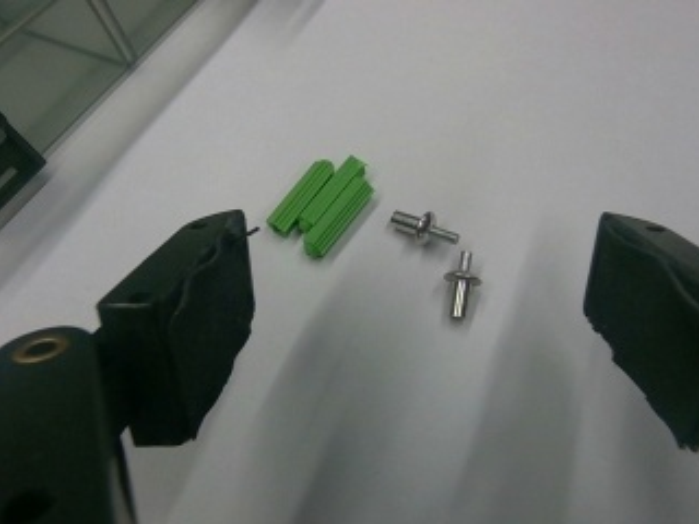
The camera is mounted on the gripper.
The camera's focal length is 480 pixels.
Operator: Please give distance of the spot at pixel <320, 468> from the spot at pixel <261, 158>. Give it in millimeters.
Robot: It comes to 89 mm.
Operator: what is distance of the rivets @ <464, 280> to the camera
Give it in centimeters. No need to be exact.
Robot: Depth: 12 cm.
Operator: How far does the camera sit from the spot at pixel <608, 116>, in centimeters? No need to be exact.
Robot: Depth: 14 cm.
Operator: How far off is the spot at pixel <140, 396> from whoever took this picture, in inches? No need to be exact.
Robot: 3 in or so.
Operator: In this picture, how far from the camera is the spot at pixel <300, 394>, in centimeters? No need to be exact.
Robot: Looks like 11 cm.
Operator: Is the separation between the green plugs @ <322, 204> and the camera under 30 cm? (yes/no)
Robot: yes
